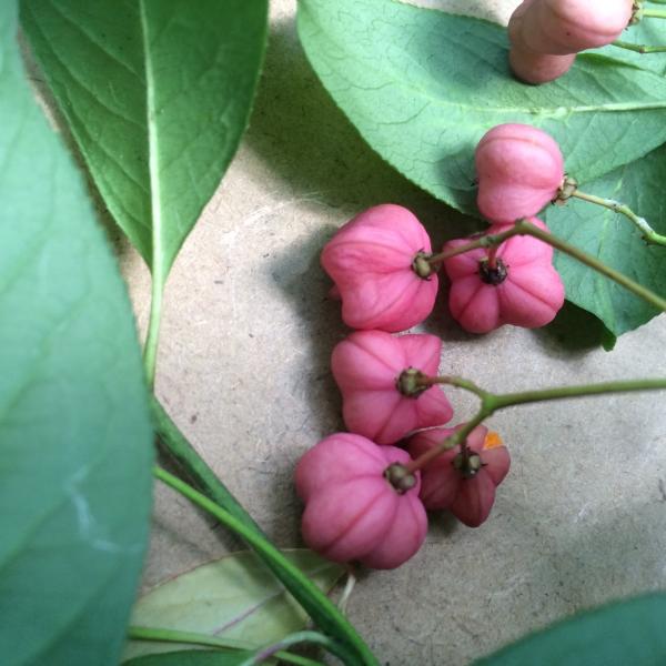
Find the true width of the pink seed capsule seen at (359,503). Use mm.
It's about 14 mm across.
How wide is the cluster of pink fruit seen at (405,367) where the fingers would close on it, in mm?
Approximately 22 mm.
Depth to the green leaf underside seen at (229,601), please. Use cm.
13.8 cm.
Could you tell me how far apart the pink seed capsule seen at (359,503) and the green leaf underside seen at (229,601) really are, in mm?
approx 17 mm
